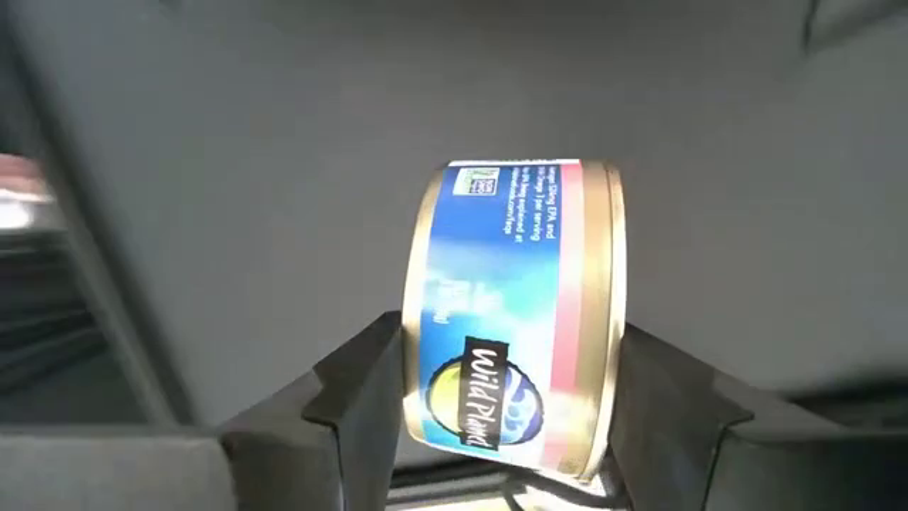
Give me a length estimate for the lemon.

No lemon visible

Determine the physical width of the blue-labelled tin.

4.4 centimeters

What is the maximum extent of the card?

Not in the image

